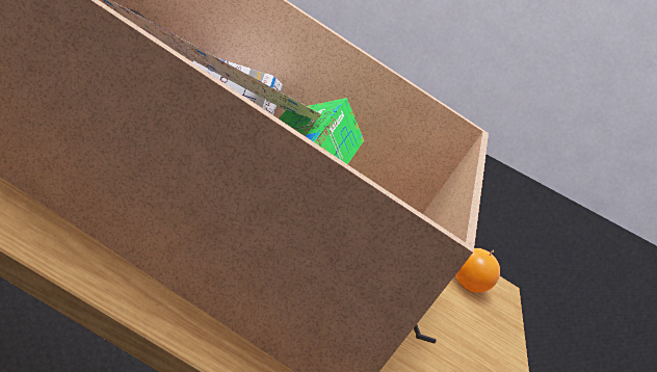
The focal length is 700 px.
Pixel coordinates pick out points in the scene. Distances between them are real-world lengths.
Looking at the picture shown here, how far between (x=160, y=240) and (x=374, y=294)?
0.221 m

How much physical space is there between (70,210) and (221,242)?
16.5 cm

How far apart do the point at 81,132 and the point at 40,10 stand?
119 millimetres

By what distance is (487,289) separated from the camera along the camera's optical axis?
1048 millimetres

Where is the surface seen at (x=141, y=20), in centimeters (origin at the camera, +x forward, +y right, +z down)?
(77.7, -20.7, -18.5)

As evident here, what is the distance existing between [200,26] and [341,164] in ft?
1.643

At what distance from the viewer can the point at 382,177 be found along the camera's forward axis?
104.5 cm

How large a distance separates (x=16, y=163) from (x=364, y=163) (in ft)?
1.620

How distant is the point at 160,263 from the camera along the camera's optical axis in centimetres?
71.7

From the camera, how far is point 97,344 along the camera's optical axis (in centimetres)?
168.2

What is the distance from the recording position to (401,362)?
831 millimetres

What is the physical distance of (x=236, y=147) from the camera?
651 millimetres

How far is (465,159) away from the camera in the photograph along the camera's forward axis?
38.48 inches

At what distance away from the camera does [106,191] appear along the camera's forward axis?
0.703m

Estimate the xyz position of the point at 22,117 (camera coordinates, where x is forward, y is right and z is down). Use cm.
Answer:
(69.8, -30.2, -6.8)

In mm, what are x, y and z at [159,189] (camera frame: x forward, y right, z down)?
(687, -165, 3)

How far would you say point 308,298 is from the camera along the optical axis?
688 millimetres
